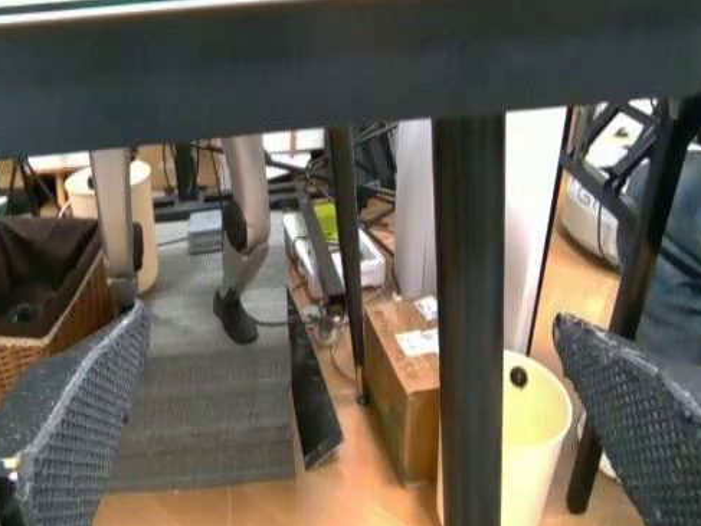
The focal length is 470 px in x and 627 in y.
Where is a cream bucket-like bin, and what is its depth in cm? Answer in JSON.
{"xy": [537, 408], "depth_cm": 93.0}
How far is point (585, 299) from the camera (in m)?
1.588
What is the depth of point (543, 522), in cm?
99.3
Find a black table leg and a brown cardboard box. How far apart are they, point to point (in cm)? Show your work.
Black table leg: at (469, 146), depth ≈ 27.7 cm
Brown cardboard box: at (402, 384), depth ≈ 99.6 cm
Gap across the image ≈ 21.8 cm
Depth gap = 99.6 − 27.7 = 71.9 cm
Total distance = √(gap across the image² + depth gap²) = √(21.8² + 71.9²) = 75.1 cm
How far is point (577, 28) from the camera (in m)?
0.207
